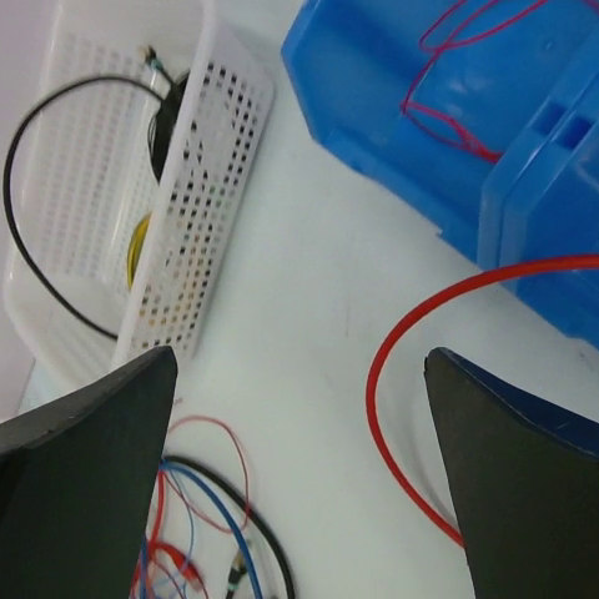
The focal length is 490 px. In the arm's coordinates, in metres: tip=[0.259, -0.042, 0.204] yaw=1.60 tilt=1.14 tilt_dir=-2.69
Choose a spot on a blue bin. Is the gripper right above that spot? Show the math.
Blue bin: at (355, 59)
Going straight down, the gripper lands at: (515, 351)
Offset right in the picture ≈ -0.055 m
Offset up in the picture ≈ 0.169 m
Picture right, in the arm's axes = (cos(yaw), sin(yaw)) = (cos(1.60), sin(1.60)) = (-0.029, 1.000)
Picture up, in the arm's axes = (-sin(yaw), cos(yaw)) = (-1.000, -0.029)
Move = offset right * picture right + offset up * picture up = -0.055 * (-0.029, 1.000) + 0.169 * (-1.000, -0.029) = (-0.167, -0.060) m
Goal = tip + move = (0.259, -0.042) + (-0.167, -0.060) = (0.092, -0.102) m
Length of the move = sqrt((-0.167)^2 + (-0.060)^2) = 0.177 m
Lined up (within 0.02 m)? 0.177 >= 0.02, so no
